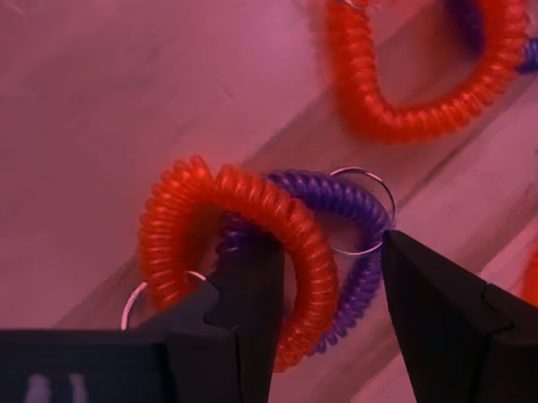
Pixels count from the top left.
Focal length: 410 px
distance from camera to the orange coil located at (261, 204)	4 inches.
